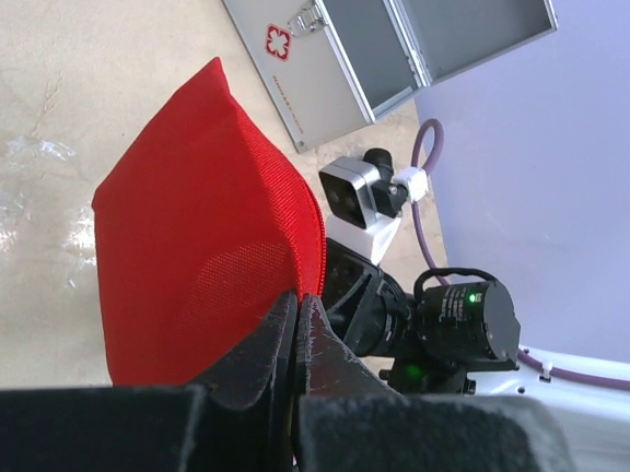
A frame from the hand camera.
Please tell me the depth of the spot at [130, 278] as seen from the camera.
About 17.5 cm
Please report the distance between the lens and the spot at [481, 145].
About 73.9 cm
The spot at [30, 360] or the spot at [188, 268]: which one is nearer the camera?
The spot at [188, 268]
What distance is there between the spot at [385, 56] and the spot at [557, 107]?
About 30.2 cm
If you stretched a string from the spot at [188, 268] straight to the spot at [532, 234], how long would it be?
About 68.0 cm
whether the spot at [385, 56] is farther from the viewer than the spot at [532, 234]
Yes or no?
No
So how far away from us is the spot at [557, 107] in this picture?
About 65.3 cm
